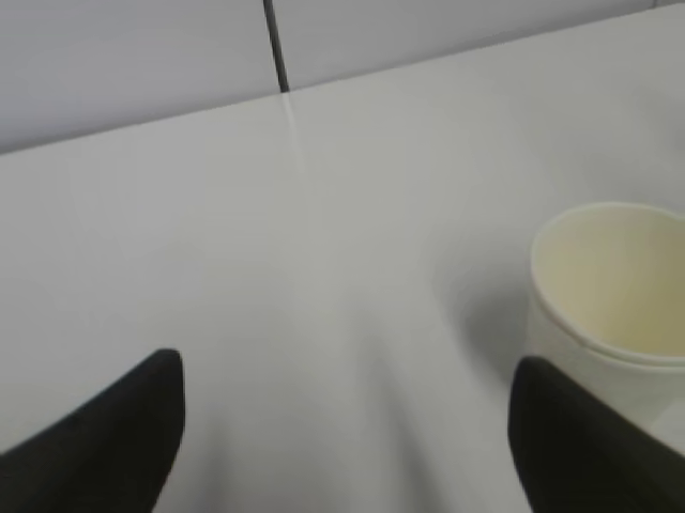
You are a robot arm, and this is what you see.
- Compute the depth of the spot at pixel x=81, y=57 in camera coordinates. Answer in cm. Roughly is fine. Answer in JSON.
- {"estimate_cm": 45}
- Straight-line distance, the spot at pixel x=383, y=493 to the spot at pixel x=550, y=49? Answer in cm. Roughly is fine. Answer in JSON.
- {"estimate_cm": 44}
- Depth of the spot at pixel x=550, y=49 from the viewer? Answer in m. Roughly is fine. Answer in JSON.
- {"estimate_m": 0.50}
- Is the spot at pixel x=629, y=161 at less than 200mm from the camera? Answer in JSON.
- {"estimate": false}
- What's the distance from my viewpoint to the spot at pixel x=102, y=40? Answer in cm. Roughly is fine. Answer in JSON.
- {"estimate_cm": 45}
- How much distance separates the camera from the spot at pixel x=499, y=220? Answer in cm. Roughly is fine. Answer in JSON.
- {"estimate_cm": 33}
